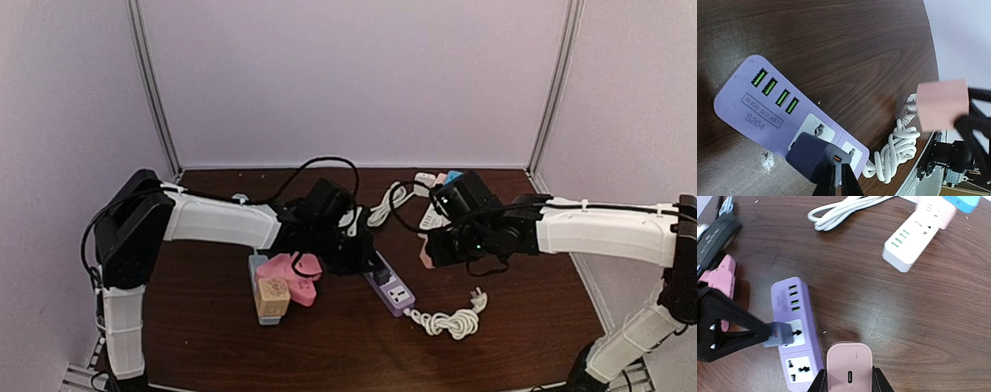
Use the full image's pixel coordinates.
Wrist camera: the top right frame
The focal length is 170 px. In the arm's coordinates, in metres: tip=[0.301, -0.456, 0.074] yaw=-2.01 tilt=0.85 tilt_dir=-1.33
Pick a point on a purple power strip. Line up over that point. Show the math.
Purple power strip: at (768, 103)
Where the gripper would land: (789, 143)
Gap right in the picture ≈ -0.030 m
Gap up in the picture ≈ 0.040 m
Picture right, in the arm's axes = (cos(yaw), sin(yaw)) = (cos(-2.01), sin(-2.01)) = (-0.425, -0.905)
Picture up, in the arm's axes = (-sin(yaw), cos(yaw)) = (0.905, -0.425)
Move = gap right × picture right + gap up × picture up = -0.030 × (-0.425, -0.905) + 0.040 × (0.905, -0.425) = (0.049, 0.010) m
New position = tip + move = (0.301, -0.456) + (0.049, 0.010) = (0.350, -0.446) m
Length of the move = √(0.049² + 0.010²) = 0.050 m
Lined up before the move (within 0.02 m)? 0.050 ≥ 0.02, so no
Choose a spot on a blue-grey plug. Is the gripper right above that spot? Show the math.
Blue-grey plug: at (815, 156)
Where the gripper would land: (789, 143)
Gap right in the picture ≈ -0.010 m (measured in the arm's xy plane; from this camera angle, the point appears right of the landing spot)
Gap up in the picture ≈ 0.009 m (measured in the arm's xy plane; from this camera angle, the point appears below the landing spot)
Picture right, in the arm's axes = (cos(yaw), sin(yaw)) = (cos(-2.01), sin(-2.01)) = (-0.425, -0.905)
Picture up, in the arm's axes = (-sin(yaw), cos(yaw)) = (0.905, -0.425)
Move = gap right × picture right + gap up × picture up = -0.010 × (-0.425, -0.905) + 0.009 × (0.905, -0.425) = (0.012, 0.005) m
New position = tip + move = (0.301, -0.456) + (0.012, 0.005) = (0.313, -0.451) m
Length of the move = √(0.012² + 0.005²) = 0.013 m
Lined up (within 0.02 m)? 0.013 < 0.02, so yes
